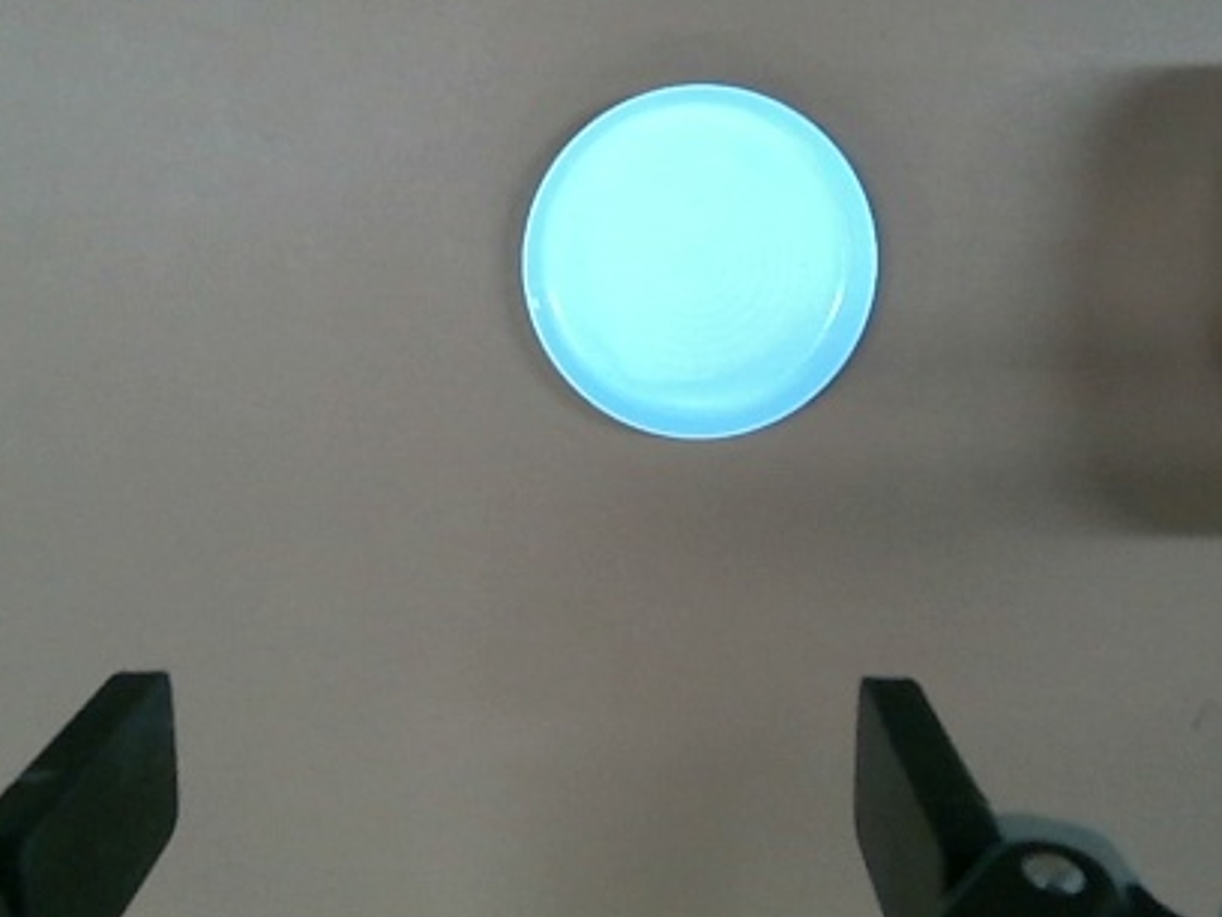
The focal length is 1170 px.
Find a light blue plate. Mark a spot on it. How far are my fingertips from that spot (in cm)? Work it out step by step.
Where the fingertips would meet: pixel (514, 742), depth: about 16.4 cm
Light blue plate: pixel (702, 238), depth: about 62.2 cm
Forward = object depth - fingertip depth = 62.2 - 16.4 = 45.8 cm
Right of the fingertips: about 7.2 cm
Down from the fingertips: about -9.7 cm
Total distance = sqrt(forward^2 + right^2 + down^2) = sqrt(45.8^2 + 7.2^2 + (-9.7)^2) = 47.4 cm
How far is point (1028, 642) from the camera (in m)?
0.648
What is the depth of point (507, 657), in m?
0.646
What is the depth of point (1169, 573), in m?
0.645
